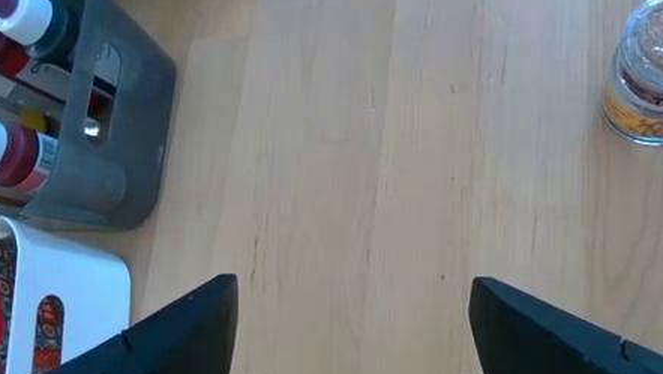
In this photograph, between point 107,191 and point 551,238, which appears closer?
point 551,238

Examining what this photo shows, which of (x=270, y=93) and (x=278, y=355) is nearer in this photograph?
(x=278, y=355)

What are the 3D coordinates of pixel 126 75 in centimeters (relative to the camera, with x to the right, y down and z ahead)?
(-11.9, -6.4, 27.9)

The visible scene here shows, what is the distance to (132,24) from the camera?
0.29 metres

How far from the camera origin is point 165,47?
337 mm

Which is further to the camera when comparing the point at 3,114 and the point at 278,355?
the point at 3,114

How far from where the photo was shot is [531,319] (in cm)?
8.2

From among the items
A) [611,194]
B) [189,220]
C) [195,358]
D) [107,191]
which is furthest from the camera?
[189,220]

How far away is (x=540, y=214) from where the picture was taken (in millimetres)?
220

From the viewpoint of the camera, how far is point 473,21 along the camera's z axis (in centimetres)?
25.7

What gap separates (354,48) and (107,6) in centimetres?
13.9

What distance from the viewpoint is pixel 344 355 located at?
0.23 meters

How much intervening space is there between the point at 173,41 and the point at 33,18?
102mm

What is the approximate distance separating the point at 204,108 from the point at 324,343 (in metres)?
0.17

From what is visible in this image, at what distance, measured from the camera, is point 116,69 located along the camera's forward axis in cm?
26.9

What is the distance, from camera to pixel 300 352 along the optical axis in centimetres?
24.2

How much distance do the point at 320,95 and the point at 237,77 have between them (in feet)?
0.20

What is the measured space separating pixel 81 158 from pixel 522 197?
217mm

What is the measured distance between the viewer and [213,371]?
0.282 ft

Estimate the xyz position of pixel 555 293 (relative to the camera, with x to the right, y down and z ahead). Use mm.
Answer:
(95, 46, 209)

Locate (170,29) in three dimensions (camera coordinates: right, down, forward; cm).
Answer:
(-11.3, -11.0, 34.0)

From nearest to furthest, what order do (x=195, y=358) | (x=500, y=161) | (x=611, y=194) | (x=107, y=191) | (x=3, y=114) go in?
1. (x=195, y=358)
2. (x=611, y=194)
3. (x=500, y=161)
4. (x=107, y=191)
5. (x=3, y=114)

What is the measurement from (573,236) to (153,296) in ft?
0.75
